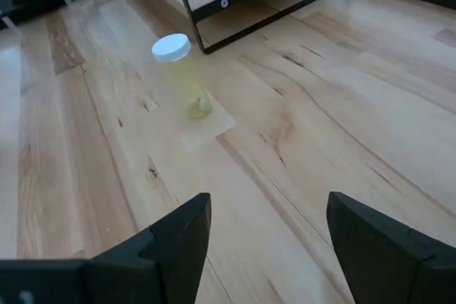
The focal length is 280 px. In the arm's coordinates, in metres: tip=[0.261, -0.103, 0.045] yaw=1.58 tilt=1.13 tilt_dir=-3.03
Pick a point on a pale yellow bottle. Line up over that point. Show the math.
Pale yellow bottle: pixel (170, 50)
Going straight down, the gripper lands at: (285, 258)
Offset right in the image ≈ -0.055 m
Offset up in the image ≈ 0.119 m
Image right, in the arm's axes = (cos(yaw), sin(yaw)) = (cos(1.58), sin(1.58)) = (-0.009, 1.000)
Image up, in the arm's axes = (-sin(yaw), cos(yaw)) = (-1.000, -0.009)
Move = offset right × image right + offset up × image up = -0.055 × (-0.009, 1.000) + 0.119 × (-1.000, -0.009) = (-0.119, -0.056) m
New position = tip + move = (0.261, -0.103) + (-0.119, -0.056) = (0.142, -0.159) m
Length of the move = √((-0.119)² + (-0.056)²) = 0.132 m
Lined up already (within 0.02 m)? 0.132 ≥ 0.02, so no
